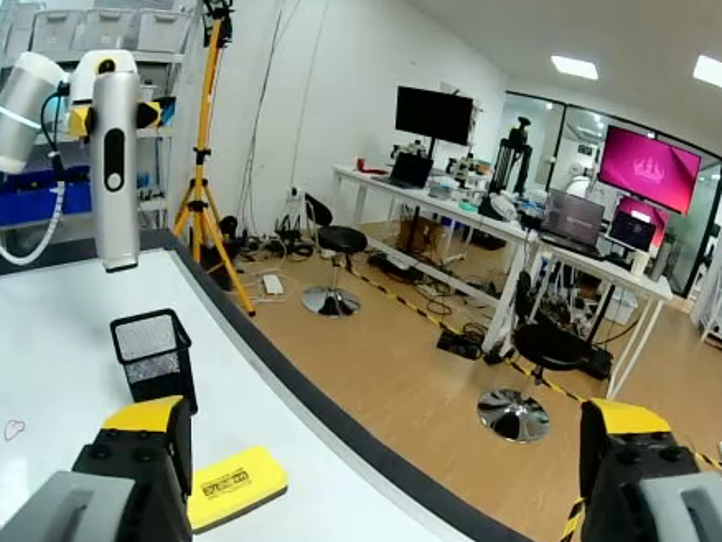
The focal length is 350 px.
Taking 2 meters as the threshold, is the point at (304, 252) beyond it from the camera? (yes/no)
Yes.
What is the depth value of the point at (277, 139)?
2.71 meters.
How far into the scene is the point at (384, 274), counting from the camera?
2.75 meters.
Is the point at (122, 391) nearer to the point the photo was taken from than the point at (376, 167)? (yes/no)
Yes.
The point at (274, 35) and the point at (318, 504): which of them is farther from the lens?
The point at (274, 35).
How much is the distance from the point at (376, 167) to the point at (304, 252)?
1.39 meters.
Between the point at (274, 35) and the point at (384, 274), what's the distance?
2.16 meters.
